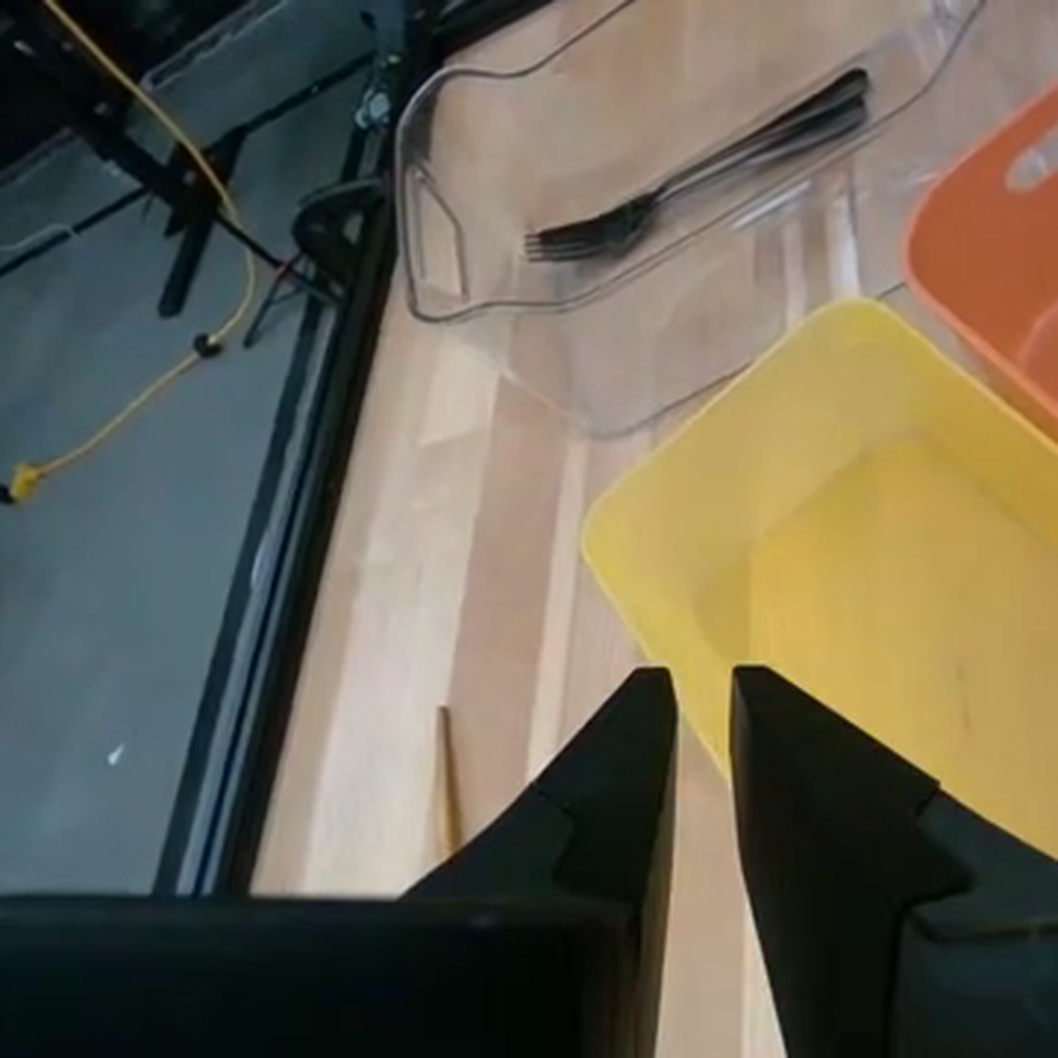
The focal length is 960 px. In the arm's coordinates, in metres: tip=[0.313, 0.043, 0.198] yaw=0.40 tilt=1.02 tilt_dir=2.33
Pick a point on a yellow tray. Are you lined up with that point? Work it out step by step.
Yellow tray: at (856, 539)
Spot straight below the gripper: (1024, 961)
Offset right in the image ≈ -0.026 m
Offset up in the image ≈ 0.144 m
Image right, in the arm's axes = (cos(yaw), sin(yaw)) = (cos(0.40), sin(0.40)) = (0.921, 0.389)
Image up, in the arm's axes = (-sin(yaw), cos(yaw)) = (-0.389, 0.921)
Move = offset right × image right + offset up × image up = -0.026 × (0.921, 0.389) + 0.144 × (-0.389, 0.921) = (-0.080, 0.123) m
Goal = tip + move = (0.313, 0.043) + (-0.080, 0.123) = (0.233, 0.166) m
Length of the move = √((-0.080)² + 0.123²) = 0.147 m
Lined up (within 0.02 m)? 0.147 ≥ 0.02, so no
